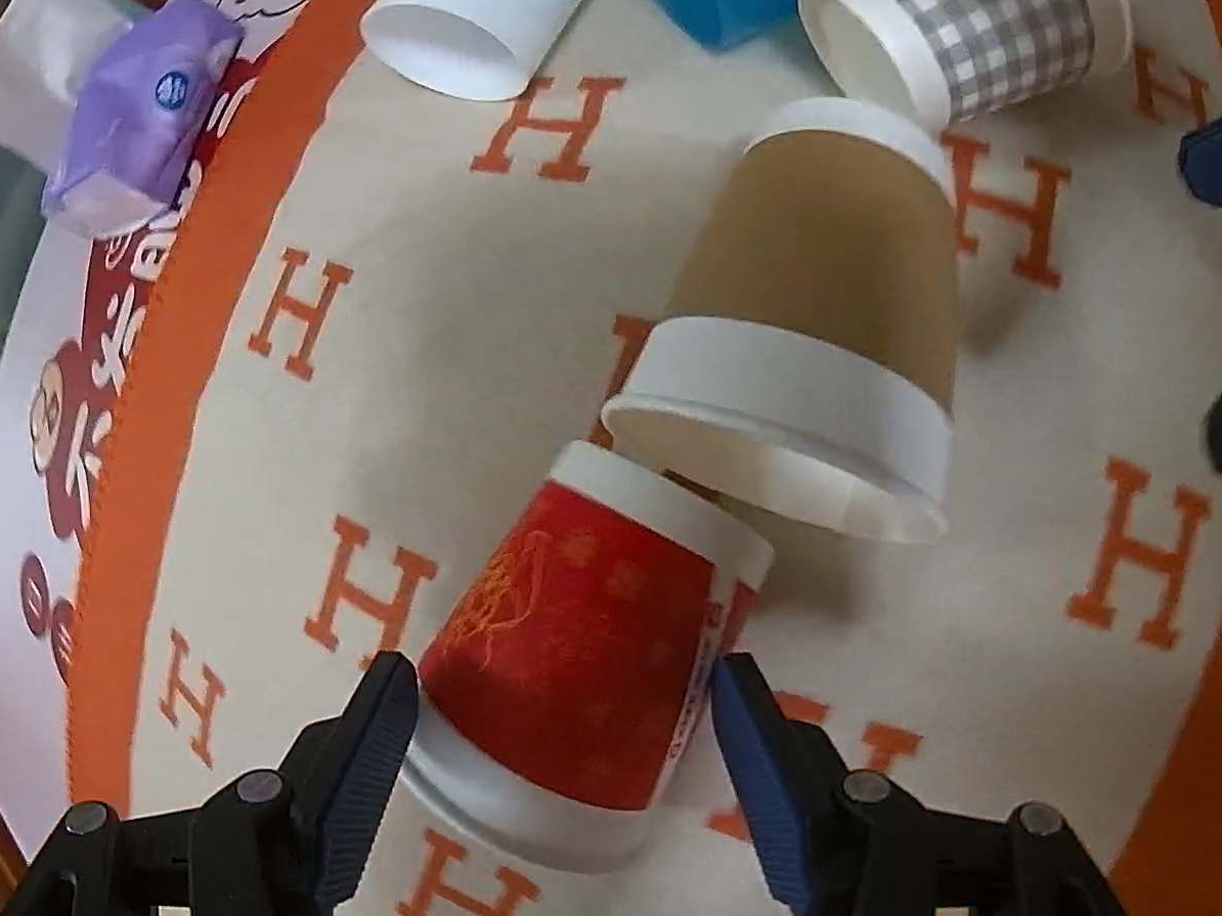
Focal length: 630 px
the red paper cup at column 563, row 681 distance from lens (meters) = 0.115
the brown-sleeved white paper cup at column 790, row 380 depth (from camera) (meters) = 0.098
the red paper cup at column 563, row 681 breadth (meters) = 0.057
